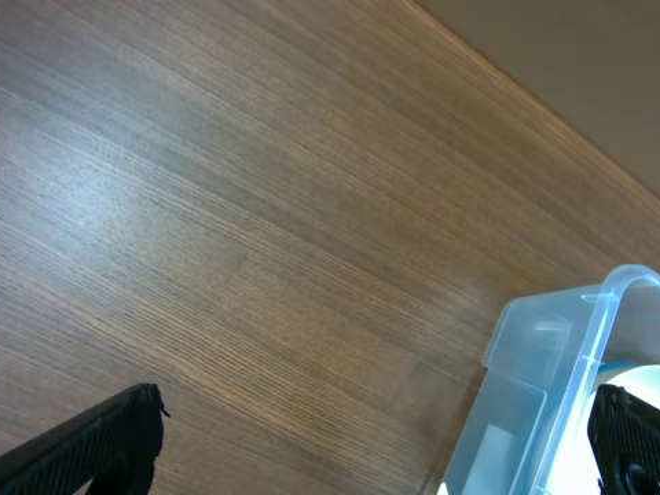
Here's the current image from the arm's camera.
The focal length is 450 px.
Operator: What direction, left or right, puts the gripper in line with the container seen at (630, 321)?
Options: right | left
Robot: right
Operator: What distance separates the container from the camera?
Options: 30.8 inches | 14.2 inches
Robot: 14.2 inches
